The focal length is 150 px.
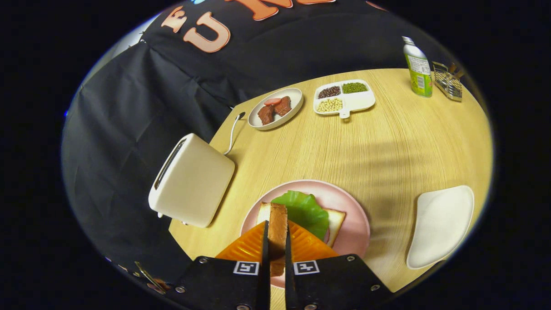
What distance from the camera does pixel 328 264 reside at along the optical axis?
56mm

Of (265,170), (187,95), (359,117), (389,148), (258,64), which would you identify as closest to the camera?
(389,148)

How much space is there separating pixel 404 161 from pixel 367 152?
69 mm

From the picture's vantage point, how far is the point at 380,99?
25.9cm

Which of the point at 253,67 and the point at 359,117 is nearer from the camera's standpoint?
the point at 359,117

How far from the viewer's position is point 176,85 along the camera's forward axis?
0.74m

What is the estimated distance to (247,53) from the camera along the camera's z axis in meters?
0.56

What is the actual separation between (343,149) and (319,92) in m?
0.24

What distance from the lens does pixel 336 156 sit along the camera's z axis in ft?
0.83

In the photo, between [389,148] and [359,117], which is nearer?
[389,148]

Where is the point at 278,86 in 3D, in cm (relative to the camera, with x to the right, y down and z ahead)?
(1.6, -42.8, 73.5)

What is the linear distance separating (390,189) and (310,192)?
124mm

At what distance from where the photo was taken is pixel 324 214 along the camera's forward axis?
0.552 feet

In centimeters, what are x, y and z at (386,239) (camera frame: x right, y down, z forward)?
(14.4, 12.3, 12.0)

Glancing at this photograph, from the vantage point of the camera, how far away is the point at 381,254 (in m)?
0.11

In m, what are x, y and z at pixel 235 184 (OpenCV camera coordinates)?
(-0.100, 0.083, 0.357)

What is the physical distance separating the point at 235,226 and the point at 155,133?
2.759 ft

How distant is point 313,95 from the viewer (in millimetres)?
418

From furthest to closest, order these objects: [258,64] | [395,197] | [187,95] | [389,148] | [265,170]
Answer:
[187,95] → [258,64] → [265,170] → [389,148] → [395,197]

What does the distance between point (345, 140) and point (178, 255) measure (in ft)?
3.85

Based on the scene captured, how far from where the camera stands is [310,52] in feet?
1.51

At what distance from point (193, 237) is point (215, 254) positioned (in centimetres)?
12.5

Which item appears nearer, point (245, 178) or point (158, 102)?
point (245, 178)
